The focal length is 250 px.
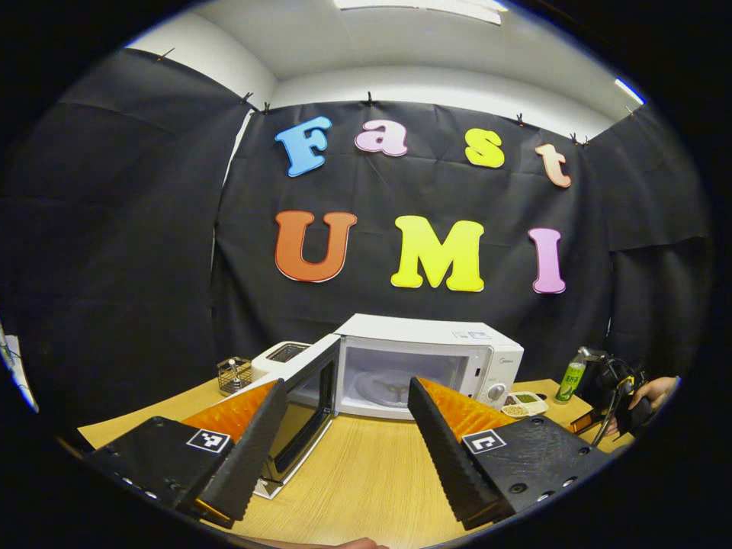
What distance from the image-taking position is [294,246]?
0.909 metres

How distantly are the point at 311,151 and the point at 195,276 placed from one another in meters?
0.784

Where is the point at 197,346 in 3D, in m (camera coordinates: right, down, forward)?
(-0.682, 0.332, 0.781)

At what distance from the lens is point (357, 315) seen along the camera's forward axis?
0.731 meters

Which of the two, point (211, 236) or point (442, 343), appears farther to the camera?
point (211, 236)

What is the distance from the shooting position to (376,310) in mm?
875

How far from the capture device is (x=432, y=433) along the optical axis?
92 millimetres

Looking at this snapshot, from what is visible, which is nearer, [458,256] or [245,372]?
[245,372]

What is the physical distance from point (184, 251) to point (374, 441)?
942 millimetres

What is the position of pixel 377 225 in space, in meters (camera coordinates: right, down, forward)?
(0.046, -0.211, 0.905)

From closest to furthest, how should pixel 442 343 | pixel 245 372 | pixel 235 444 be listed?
pixel 235 444
pixel 442 343
pixel 245 372

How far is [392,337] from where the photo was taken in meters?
0.496

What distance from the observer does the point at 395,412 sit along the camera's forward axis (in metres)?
0.484

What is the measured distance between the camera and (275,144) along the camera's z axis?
962mm

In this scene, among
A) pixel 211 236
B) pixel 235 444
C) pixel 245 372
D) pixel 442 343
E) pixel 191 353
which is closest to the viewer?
pixel 235 444

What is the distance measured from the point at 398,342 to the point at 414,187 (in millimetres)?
713

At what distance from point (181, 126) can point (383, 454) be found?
1389 millimetres

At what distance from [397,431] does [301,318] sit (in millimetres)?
587

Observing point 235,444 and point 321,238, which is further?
point 321,238

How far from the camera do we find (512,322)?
2.619 feet

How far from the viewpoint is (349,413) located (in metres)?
0.497

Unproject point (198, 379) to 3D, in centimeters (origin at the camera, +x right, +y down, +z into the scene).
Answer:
(-69.7, 49.8, 75.5)

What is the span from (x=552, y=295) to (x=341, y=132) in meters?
1.227
